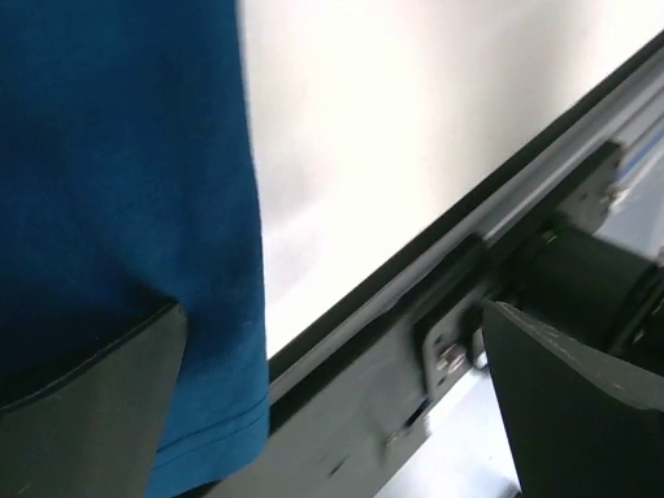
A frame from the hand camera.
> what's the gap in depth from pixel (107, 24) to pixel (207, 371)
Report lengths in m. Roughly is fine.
0.06 metres.
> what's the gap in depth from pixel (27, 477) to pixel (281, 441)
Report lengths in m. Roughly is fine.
0.15 metres.
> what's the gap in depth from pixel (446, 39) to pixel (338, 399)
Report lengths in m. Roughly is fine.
0.06 metres.
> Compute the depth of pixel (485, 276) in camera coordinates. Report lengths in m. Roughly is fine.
0.27 metres.
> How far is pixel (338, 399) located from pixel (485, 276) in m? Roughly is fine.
0.10 metres.
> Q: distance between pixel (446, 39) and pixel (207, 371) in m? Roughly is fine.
0.14 metres.
